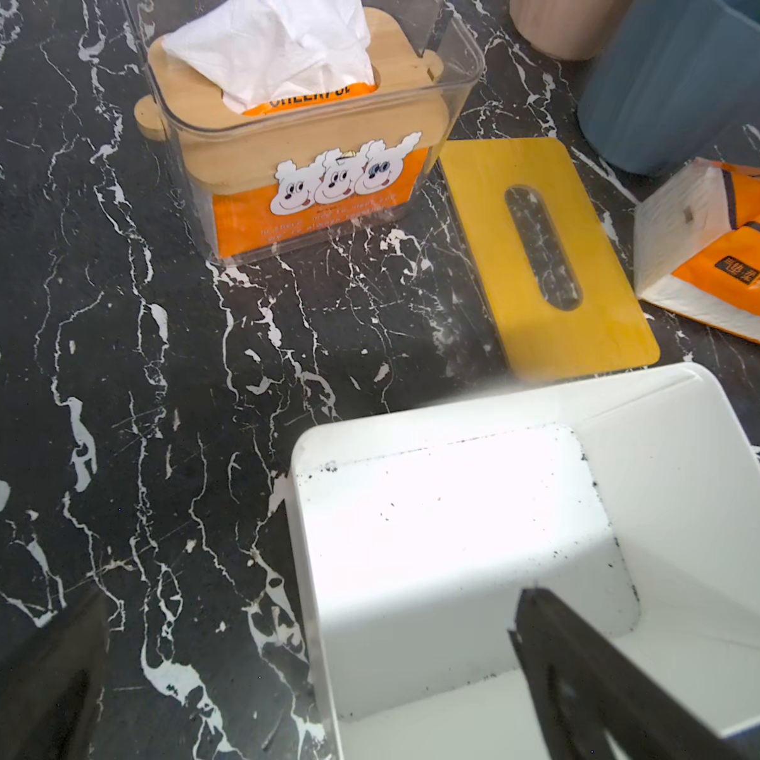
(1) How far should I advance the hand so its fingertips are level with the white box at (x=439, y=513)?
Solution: About 12.7 cm.
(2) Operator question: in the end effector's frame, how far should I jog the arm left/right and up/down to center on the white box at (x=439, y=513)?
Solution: 7.2 cm right; 9.6 cm down.
